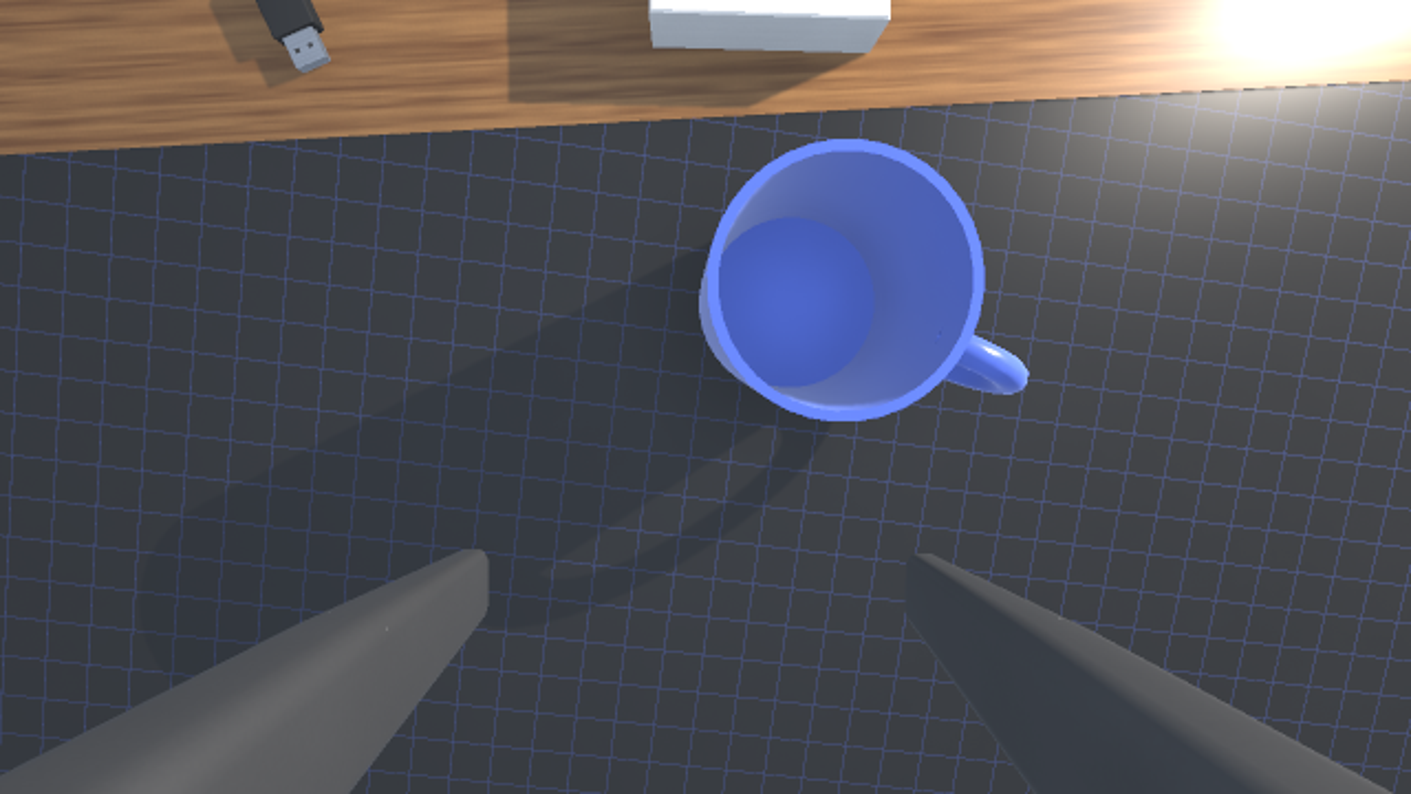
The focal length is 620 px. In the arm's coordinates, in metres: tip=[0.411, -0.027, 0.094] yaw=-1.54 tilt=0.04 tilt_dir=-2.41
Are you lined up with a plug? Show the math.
Plug: at (296, 31)
Where the gripper would land: (692, 488)
Error right in the image ~ -0.151 m
Error up in the image ~ 0.178 m
Image right, in the arm's axes = (cos(yaw), sin(yaw)) = (cos(-1.54), sin(-1.54)) = (0.031, -1.000)
Image up, in the arm's axes = (-sin(yaw), cos(yaw)) = (1.000, 0.031)
Move = error right * image right + error up * image up = -0.151 * (0.031, -1.000) + 0.178 * (1.000, 0.031) = (0.173, 0.157) m
New position = tip + move = (0.411, -0.027) + (0.173, 0.157) = (0.584, 0.130) m
Distance to move = sqrt(0.173**2 + 0.157**2) = 0.234 m
Lined up (within 0.02 m)? 0.234 >= 0.02, so no
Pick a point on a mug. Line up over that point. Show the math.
Mug: at (849, 285)
Where the gripper would land: (692, 488)
Error right in the image ~ 0.065 m
Error up in the image ~ 0.085 m
Image right, in the arm's axes = (cos(yaw), sin(yaw)) = (cos(-1.54), sin(-1.54)) = (0.031, -1.000)
Image up, in the arm's axes = (-sin(yaw), cos(yaw)) = (1.000, 0.031)
Move = error right * image right + error up * image up = 0.065 * (0.031, -1.000) + 0.085 * (1.000, 0.031) = (0.087, -0.062) m
New position = tip + move = (0.411, -0.027) + (0.087, -0.062) = (0.498, -0.089) m
Distance to move = sqrt(0.087**2 + (-0.062)**2) = 0.107 m
Lined up before moving (within 0.02 m)? 0.107 >= 0.02, so no
